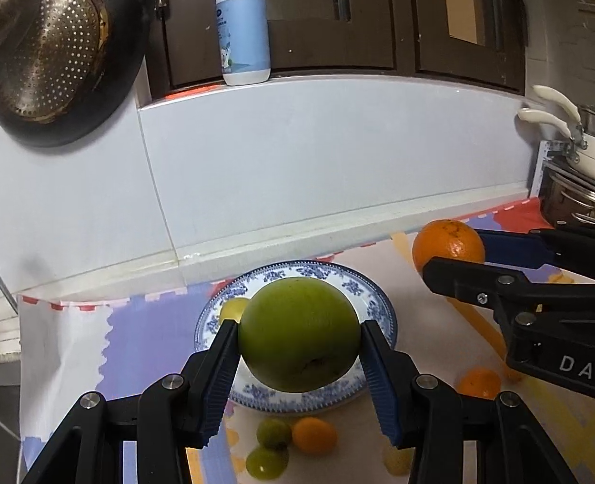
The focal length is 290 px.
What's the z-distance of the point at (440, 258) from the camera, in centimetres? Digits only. 12.8
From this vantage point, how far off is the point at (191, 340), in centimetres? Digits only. 30.4
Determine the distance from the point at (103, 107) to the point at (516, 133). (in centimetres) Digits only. 68.0
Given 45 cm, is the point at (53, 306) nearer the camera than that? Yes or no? Yes
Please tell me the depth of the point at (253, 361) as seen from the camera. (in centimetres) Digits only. 10.2
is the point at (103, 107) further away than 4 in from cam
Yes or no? Yes
